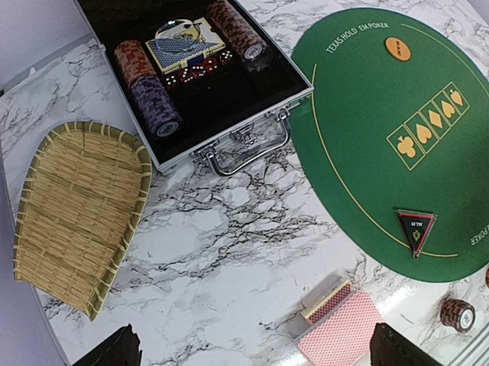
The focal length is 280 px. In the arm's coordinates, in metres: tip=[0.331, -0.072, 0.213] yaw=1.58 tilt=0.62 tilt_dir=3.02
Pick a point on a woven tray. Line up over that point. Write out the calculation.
Woven tray: pixel (84, 196)
Spot straight below the gripper: (237, 285)
Gap right in the picture ≈ -0.184 m
Gap up in the picture ≈ 0.100 m
Picture right, in the arm's axes = (cos(yaw), sin(yaw)) = (cos(1.58), sin(1.58)) = (-0.009, 1.000)
Picture up, in the arm's axes = (-sin(yaw), cos(yaw)) = (-1.000, -0.009)
Move = gap right × picture right + gap up × picture up = -0.184 × (-0.009, 1.000) + 0.100 × (-1.000, -0.009) = (-0.098, -0.185) m
Goal = tip + move = (0.331, -0.072) + (-0.098, -0.185) = (0.233, -0.257) m
Length of the move = √((-0.098)² + (-0.185)²) = 0.209 m
Already lined up (within 0.02 m)? 0.209 ≥ 0.02, so no
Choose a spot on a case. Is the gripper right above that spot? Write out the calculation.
Case: pixel (228, 103)
Spot straight below the gripper: (237, 285)
Gap right in the picture ≈ -0.010 m
Gap up in the picture ≈ 0.213 m
Picture right, in the arm's axes = (cos(yaw), sin(yaw)) = (cos(1.58), sin(1.58)) = (-0.009, 1.000)
Picture up, in the arm's axes = (-sin(yaw), cos(yaw)) = (-1.000, -0.009)
Move = gap right × picture right + gap up × picture up = -0.010 × (-0.009, 1.000) + 0.213 × (-1.000, -0.009) = (-0.213, -0.012) m
Goal = tip + move = (0.331, -0.072) + (-0.213, -0.012) = (0.118, -0.084) m
Length of the move = √((-0.213)² + (-0.012)²) = 0.213 m
Lined up (within 0.02 m)? 0.213 ≥ 0.02, so no
